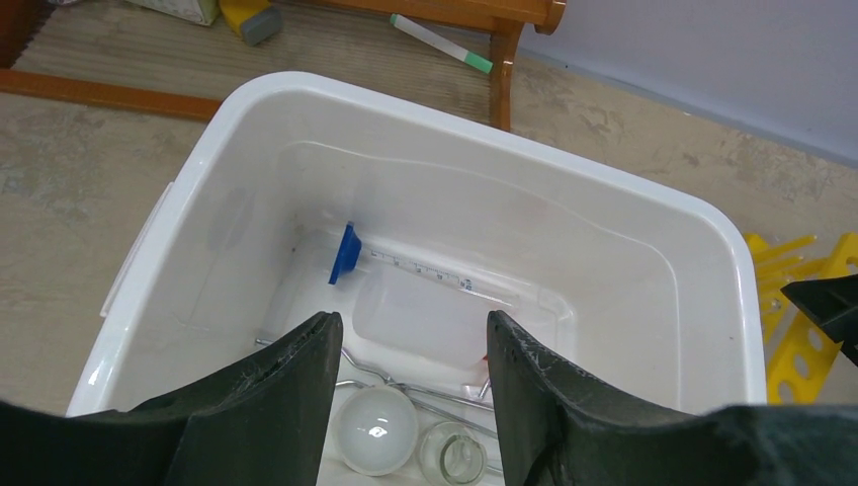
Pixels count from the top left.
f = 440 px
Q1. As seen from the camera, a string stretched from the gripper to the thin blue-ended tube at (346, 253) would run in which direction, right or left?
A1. Left

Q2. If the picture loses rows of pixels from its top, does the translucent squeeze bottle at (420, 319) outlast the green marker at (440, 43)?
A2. Yes

